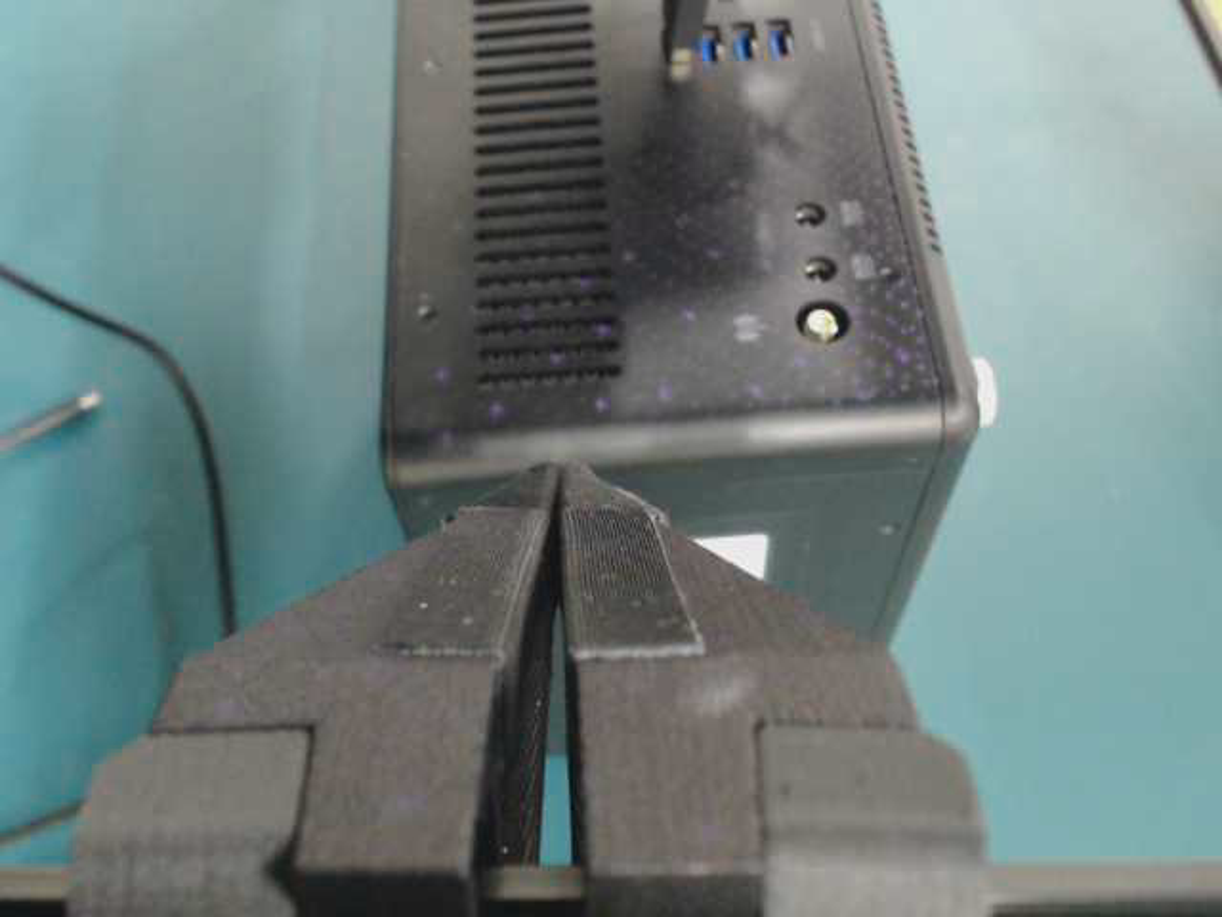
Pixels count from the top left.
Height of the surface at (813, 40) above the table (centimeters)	19.4
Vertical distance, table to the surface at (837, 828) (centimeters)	33.3
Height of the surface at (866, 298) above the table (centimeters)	19.4
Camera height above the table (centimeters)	39.8
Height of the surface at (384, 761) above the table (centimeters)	33.2
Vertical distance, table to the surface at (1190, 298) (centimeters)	0.0
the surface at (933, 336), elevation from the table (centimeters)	19.4
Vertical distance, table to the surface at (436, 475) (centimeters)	18.9
